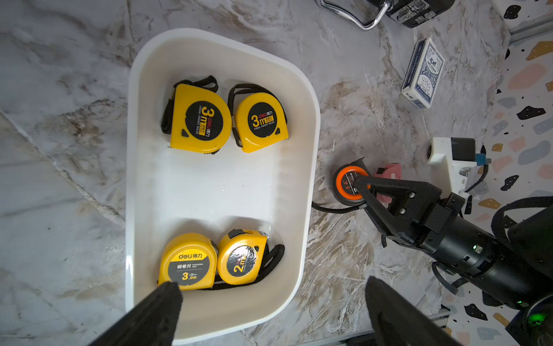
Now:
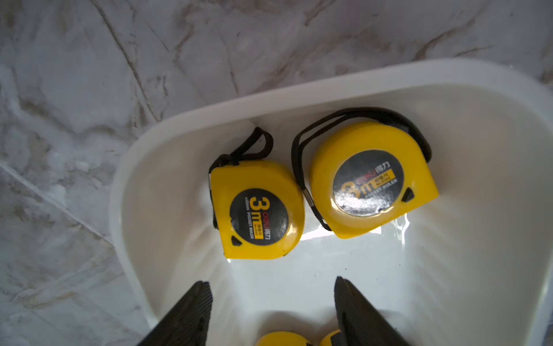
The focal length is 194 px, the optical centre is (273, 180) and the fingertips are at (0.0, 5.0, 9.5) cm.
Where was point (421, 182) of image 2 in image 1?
[283, 127]
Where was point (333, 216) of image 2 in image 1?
[245, 133]
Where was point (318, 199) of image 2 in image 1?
[239, 121]
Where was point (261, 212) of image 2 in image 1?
[207, 118]
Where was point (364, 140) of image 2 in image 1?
[263, 98]
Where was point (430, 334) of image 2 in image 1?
[284, 233]
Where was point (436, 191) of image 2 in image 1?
[288, 135]
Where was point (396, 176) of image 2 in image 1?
[274, 120]
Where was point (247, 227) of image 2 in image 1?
[195, 125]
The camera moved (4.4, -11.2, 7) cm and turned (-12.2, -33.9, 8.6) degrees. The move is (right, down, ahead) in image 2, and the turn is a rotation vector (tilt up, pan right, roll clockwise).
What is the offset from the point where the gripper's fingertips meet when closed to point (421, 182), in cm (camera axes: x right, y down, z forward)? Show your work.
Same point in image 1: (283, 127)
Lens distortion: small, but non-square pixels can throw off triangulation
Depth ≈ 9.7 cm
Right of the camera = (x − centre x) × depth / focal length = (421 − 273) × 9.7 / 194 = 7.4 cm
Down from the camera = (y − centre y) × depth / focal length = (182 − 180) × 9.7 / 194 = 0.1 cm
Offset = (right, down, depth) − fingertips = (7.4, 0.1, 9.7) − (0.0, 5.0, 9.5) = (7.4, -4.9, 0.2) cm
Between the fingers? no
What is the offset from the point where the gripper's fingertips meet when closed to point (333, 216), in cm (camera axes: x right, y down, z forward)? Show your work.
Same point in image 1: (245, 133)
Lens distortion: small
With the camera's turn undone = (245, 133) rotated by (12.2, 33.9, -8.6) degrees = (357, 74)
Disparity in y = 74 − 216 = -142 px
Pixels from centre = 74 − 180 = -106 px
Depth = (focal length × move down − pixels from centre × move ahead) / disparity = (194 × (-11.2) − (-106) × 7) / (-142) = (-2172.8 − (-742)) / (-142) = -1430.8 / (-142) = 10.1 cm
Right of the camera = (x − centre x) × depth / focal length = (333 − 273) × 10.1 / 194 = 3.1 cm
Down from the camera = (y − centre y) × depth / focal length = (216 − 180) × 10.1 / 194 = 1.9 cm
Offset = (right, down, depth) − fingertips = (3.1, 1.9, 10.1) − (0.0, 5.0, 9.5) = (3.1, -3.1, 0.6) cm
Between the fingers? no
